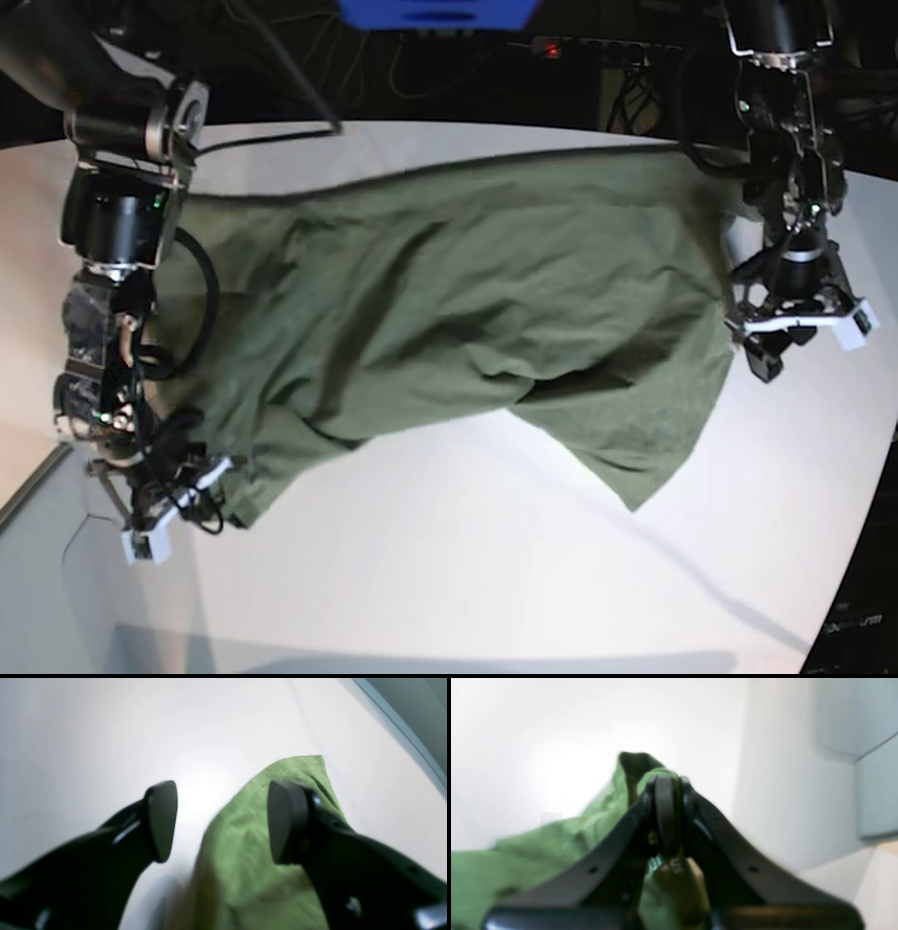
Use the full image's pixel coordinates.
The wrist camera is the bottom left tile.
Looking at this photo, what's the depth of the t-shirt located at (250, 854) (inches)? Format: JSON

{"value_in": 7.9}

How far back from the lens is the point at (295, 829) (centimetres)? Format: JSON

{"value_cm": 7.9}

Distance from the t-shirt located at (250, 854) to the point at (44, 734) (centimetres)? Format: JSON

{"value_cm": 21.7}

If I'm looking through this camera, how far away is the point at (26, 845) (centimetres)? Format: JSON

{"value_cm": 13.9}

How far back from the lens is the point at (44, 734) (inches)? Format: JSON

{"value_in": 6.6}

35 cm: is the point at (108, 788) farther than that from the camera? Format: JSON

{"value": false}

